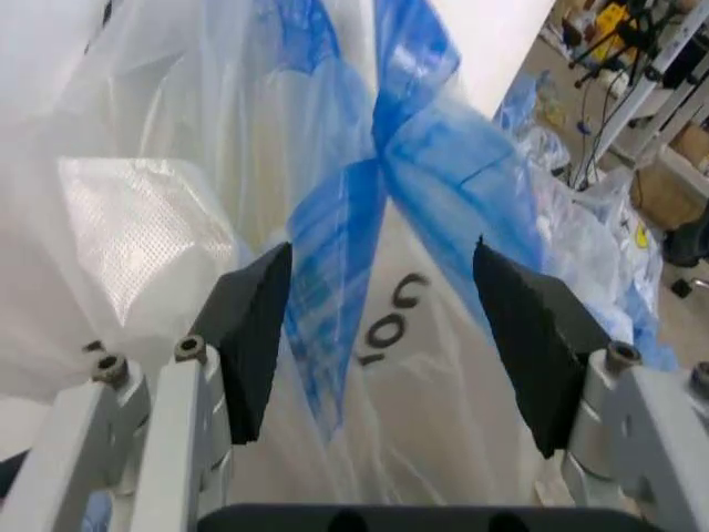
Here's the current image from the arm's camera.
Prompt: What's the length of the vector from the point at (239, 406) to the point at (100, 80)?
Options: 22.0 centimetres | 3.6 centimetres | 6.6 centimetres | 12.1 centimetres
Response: 22.0 centimetres

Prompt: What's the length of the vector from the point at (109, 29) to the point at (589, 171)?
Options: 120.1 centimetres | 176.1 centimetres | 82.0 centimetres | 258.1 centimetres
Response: 176.1 centimetres

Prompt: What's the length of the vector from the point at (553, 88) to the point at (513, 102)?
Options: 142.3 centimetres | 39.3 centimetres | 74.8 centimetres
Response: 142.3 centimetres

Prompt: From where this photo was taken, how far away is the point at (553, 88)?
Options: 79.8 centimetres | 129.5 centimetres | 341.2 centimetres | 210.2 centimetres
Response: 210.2 centimetres

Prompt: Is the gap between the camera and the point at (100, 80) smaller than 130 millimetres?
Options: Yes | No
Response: No

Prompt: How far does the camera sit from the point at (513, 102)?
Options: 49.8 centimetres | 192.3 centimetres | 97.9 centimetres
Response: 97.9 centimetres

